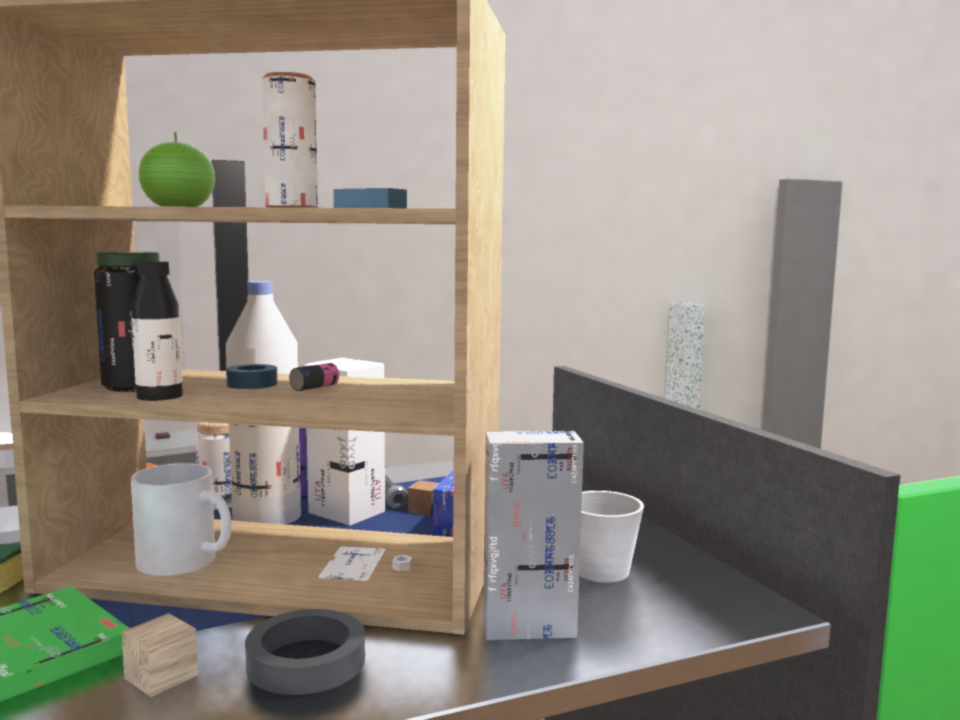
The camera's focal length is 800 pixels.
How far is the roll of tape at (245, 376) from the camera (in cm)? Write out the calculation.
True size ≈ 5.4 cm
Edge pixels: (226, 376), (277, 376)
Size in pixels = 277 − 226 = 51 px
Depth = focal length × true size / size in pixels = 800 × 5.4 / 51 = 84.7 cm
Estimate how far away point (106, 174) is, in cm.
91.8
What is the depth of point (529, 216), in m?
4.00
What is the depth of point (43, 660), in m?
0.67
